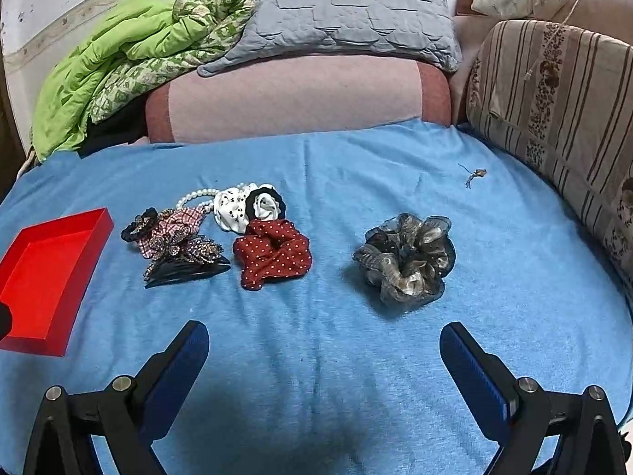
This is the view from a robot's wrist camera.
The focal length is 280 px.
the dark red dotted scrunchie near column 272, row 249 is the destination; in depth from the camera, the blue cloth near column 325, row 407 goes farther
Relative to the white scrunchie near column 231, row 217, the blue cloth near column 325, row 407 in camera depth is closer.
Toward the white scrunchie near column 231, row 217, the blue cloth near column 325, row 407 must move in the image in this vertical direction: up.
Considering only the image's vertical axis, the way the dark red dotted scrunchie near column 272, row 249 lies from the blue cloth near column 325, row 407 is up.
